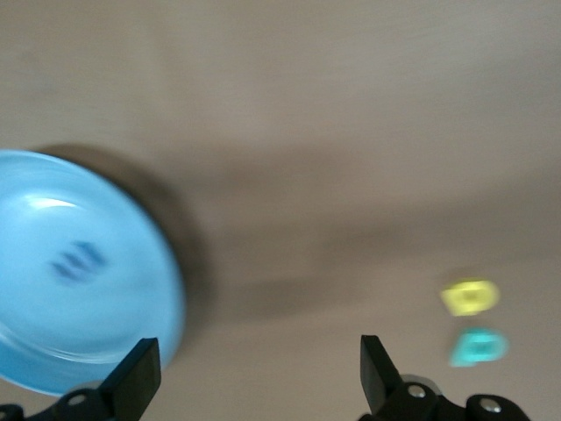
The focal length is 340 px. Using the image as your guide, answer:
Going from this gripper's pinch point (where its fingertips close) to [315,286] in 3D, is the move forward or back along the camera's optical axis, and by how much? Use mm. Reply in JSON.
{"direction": "forward", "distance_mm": 87}

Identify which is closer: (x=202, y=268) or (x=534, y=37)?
(x=534, y=37)

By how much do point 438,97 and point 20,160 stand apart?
0.273 metres

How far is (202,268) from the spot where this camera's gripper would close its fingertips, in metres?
0.106

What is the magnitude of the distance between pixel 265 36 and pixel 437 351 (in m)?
0.255

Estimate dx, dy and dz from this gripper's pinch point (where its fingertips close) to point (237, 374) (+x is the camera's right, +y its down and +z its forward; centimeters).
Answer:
(-2.8, 7.1, 11.8)

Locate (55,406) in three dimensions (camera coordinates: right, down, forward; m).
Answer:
(-0.068, 0.058, 0.101)

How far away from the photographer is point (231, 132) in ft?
0.731

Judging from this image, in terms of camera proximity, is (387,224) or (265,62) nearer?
(265,62)

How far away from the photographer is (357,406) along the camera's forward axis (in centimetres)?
28.2

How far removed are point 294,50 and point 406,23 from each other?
66mm

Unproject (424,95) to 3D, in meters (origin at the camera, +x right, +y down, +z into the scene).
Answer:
(0.086, -0.073, 0.206)

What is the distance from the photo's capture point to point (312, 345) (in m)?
0.267

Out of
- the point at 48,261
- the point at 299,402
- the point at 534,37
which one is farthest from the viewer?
the point at 299,402

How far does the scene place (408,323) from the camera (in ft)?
0.833

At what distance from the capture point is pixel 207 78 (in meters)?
0.214

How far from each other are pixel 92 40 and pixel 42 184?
0.105 metres

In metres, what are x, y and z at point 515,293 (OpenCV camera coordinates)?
(0.165, 0.056, 0.239)

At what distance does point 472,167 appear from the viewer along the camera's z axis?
0.216 metres

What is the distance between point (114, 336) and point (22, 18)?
232 mm

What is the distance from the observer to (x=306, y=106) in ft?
0.702

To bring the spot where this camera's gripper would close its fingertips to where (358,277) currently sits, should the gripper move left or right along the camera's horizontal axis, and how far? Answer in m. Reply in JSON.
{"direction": "right", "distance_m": 0.065}

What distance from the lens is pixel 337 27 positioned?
199mm

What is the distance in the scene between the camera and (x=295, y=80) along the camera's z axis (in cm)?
21.0

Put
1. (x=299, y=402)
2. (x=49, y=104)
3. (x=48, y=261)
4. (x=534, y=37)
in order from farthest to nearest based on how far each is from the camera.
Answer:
(x=299, y=402) → (x=48, y=261) → (x=49, y=104) → (x=534, y=37)

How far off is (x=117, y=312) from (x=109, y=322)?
13 millimetres
